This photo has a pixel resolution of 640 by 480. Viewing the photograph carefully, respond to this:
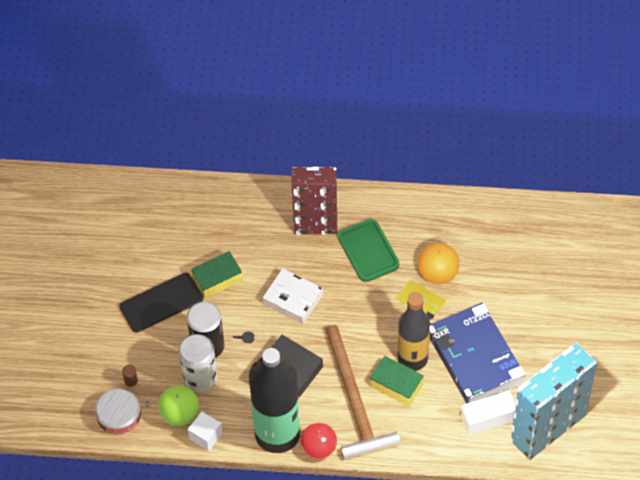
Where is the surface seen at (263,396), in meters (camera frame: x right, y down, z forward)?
(-0.102, 0.281, 3.682)

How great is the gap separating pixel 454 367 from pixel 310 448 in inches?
12.89

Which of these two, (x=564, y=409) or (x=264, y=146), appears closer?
(x=564, y=409)

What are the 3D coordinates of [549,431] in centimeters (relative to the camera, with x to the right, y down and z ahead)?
(42.8, 35.7, 381.5)

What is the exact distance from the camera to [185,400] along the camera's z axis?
3864 millimetres

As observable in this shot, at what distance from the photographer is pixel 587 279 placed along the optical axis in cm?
406.3

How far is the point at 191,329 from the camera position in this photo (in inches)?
153.34

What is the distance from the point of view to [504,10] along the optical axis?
5498mm

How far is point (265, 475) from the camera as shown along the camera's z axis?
4.800 m

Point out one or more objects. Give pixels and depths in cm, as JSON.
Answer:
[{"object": "bottle", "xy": [414, 334], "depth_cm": 384.2}, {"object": "sponge", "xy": [217, 274], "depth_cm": 404.5}]

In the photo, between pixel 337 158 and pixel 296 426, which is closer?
pixel 296 426

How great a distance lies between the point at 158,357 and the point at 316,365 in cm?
31.3

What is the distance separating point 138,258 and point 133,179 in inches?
7.49

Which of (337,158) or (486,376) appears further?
(337,158)

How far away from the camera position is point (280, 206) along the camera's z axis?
416.6 cm

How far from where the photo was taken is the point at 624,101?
5336mm

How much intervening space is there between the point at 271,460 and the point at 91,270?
55.8 centimetres

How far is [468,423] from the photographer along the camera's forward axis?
3.857 m
